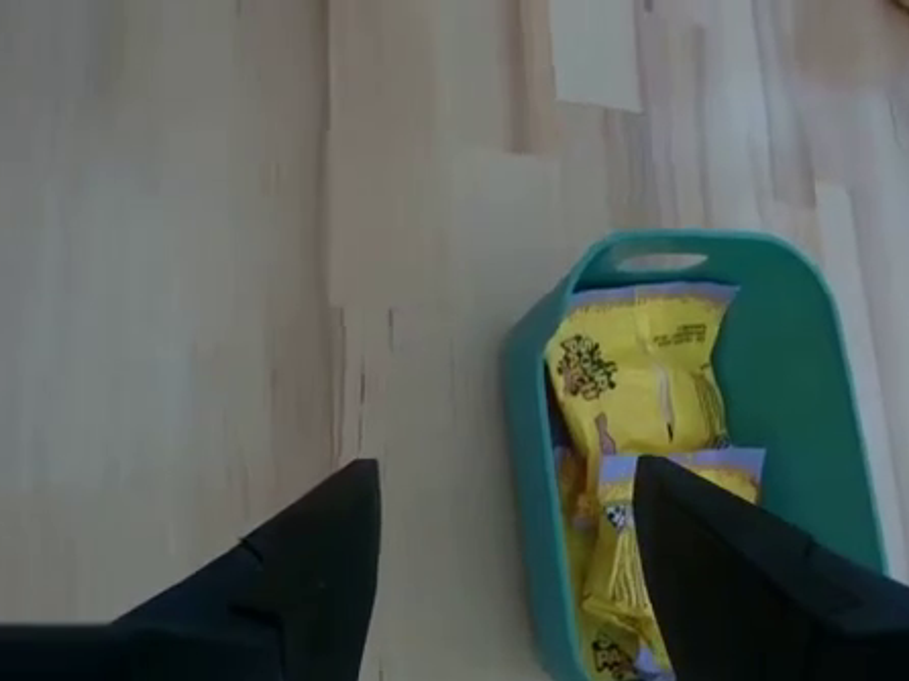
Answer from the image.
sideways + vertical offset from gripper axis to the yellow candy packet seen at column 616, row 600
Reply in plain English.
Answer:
4.6cm to the right and 8.1cm down, roughly.
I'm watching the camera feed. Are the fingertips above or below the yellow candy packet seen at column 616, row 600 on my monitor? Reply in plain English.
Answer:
The fingertips appear above the yellow candy packet seen at column 616, row 600 in the 2D image.
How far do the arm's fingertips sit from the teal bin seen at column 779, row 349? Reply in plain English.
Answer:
Around 16.7cm, I'd say.
